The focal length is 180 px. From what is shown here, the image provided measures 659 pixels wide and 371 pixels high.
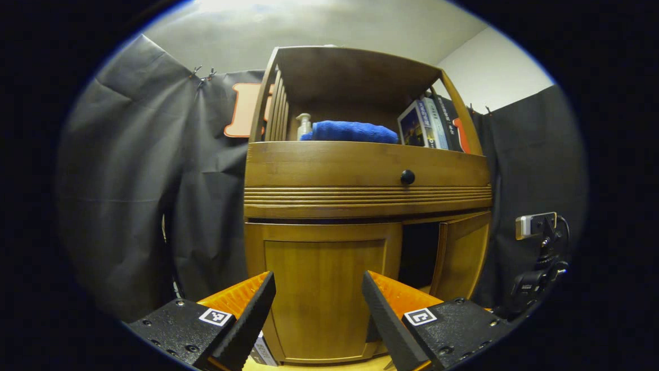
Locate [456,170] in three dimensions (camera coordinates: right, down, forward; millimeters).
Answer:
(261, -36, 304)

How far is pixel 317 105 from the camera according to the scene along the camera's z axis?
70.8 cm

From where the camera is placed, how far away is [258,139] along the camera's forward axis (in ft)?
1.061

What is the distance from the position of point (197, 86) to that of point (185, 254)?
0.862 m

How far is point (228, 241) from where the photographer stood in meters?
0.553

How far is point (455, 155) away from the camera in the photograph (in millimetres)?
311

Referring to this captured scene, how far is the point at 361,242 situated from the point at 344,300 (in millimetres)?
136

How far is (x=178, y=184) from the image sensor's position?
18.27 inches

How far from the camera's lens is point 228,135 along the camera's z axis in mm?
640

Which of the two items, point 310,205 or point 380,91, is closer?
point 310,205

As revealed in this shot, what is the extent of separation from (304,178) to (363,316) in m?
0.332

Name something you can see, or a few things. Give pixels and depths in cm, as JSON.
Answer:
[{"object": "pump bottle", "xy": [304, 126], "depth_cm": 53.1}, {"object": "blue towel", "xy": [352, 131], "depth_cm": 33.1}, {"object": "shoe cabinet", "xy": [365, 178], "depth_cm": 28.8}, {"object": "round black knob", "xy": [407, 177], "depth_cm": 28.3}]

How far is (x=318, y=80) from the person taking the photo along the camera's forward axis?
57.3 centimetres

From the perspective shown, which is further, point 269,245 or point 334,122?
point 334,122

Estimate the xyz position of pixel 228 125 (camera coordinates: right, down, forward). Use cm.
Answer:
(-43.0, -29.6, 64.8)

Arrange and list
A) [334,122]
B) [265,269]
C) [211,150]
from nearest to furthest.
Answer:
[265,269], [334,122], [211,150]

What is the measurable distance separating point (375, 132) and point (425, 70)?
444mm

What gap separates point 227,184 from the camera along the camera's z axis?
58.0 centimetres
